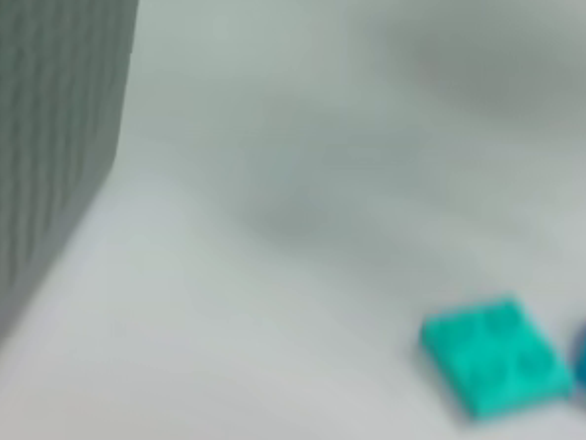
In the real world, how wide is the teal block at pixel (494, 358)? Roughly 3.2 cm
